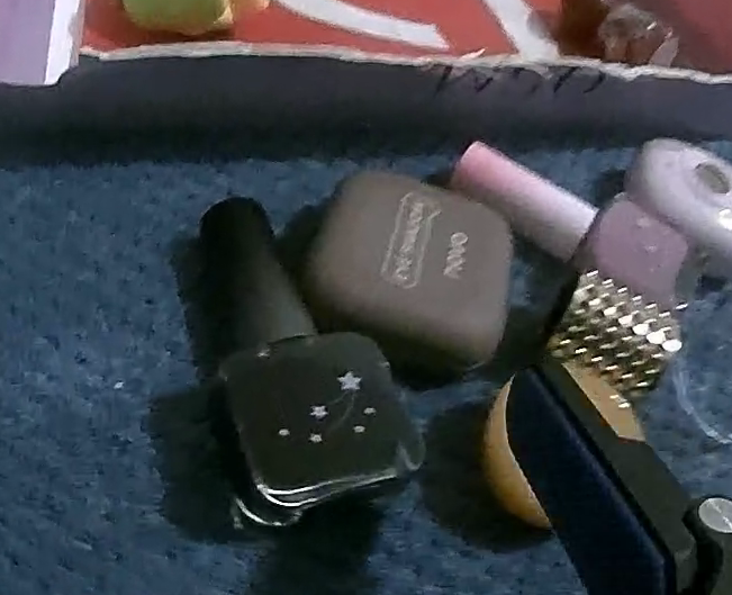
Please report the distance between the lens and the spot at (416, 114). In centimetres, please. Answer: Roughly 19.9 centimetres.
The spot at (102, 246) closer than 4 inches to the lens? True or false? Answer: False.
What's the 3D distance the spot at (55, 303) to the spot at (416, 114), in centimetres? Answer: It's about 11.5 centimetres.
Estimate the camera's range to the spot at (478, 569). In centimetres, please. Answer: Maybe 13.7 centimetres.
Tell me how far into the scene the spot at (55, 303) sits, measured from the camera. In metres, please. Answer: The depth is 0.147 metres.
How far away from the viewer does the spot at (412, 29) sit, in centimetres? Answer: Roughly 25.5 centimetres from the viewpoint.
